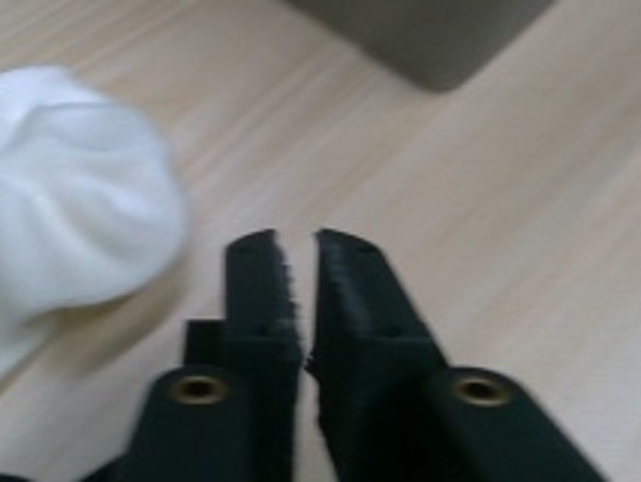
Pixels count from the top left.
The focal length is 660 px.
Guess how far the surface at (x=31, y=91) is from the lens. Approximately 15.2 cm.
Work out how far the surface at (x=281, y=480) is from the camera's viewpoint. Approximately 7.8 cm.
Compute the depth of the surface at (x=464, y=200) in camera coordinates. Approximately 17.2 cm.
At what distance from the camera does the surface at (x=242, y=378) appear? Approximately 7.6 cm.
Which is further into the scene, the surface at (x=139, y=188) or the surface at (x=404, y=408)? The surface at (x=139, y=188).
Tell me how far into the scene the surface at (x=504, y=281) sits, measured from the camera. Approximately 16.3 cm.
